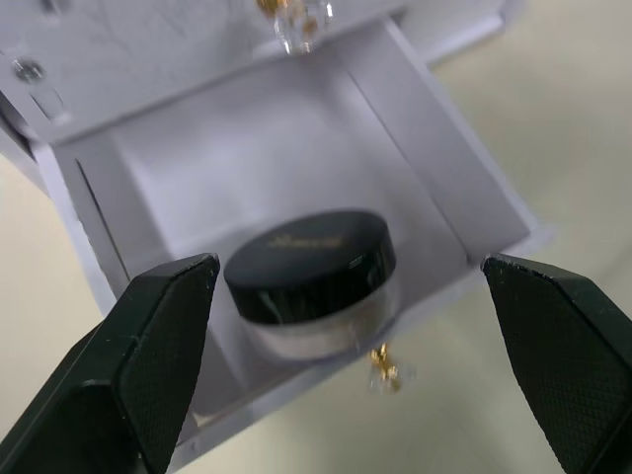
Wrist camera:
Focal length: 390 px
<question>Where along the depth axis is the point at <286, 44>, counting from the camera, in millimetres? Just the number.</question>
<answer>130</answer>
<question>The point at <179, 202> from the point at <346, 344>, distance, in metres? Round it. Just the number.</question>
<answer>0.10</answer>
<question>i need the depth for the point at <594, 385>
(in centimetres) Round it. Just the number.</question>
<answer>6</answer>
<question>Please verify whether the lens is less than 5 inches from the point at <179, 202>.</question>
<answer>No.</answer>
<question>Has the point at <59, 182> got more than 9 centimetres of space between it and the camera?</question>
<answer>Yes.</answer>
